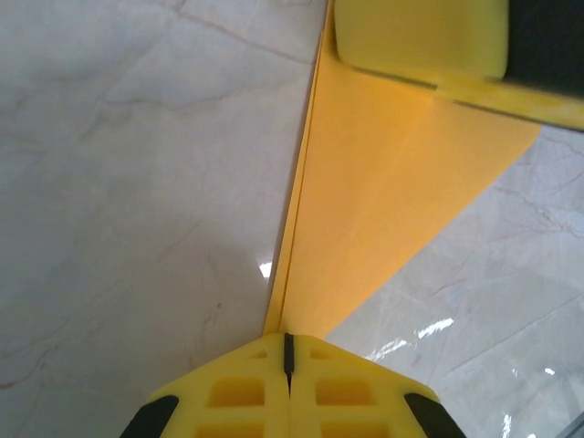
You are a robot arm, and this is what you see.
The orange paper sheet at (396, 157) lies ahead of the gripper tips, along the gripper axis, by 31 millimeters.
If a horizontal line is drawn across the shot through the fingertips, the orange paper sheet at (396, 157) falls above it.
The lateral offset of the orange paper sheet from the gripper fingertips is 30 millimeters to the right.
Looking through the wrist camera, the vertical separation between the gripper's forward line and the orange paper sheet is 44 millimeters up.
